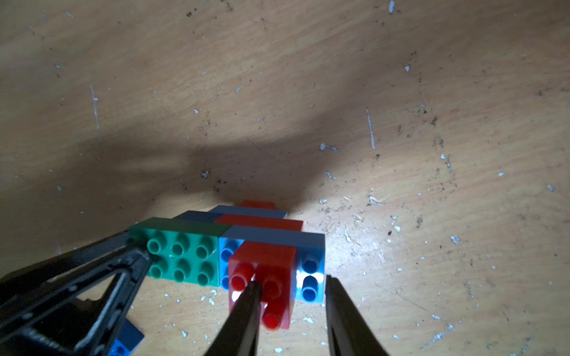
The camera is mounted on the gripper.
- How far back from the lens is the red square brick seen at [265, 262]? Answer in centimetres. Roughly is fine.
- Approximately 9cm.
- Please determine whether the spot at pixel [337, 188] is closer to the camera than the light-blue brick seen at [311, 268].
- Nope.
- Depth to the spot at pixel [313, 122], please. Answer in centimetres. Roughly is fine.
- Approximately 17cm.
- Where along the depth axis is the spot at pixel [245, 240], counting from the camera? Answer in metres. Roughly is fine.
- Approximately 0.11m.
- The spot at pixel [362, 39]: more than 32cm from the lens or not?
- Nope.
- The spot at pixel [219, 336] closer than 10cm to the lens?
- Yep.
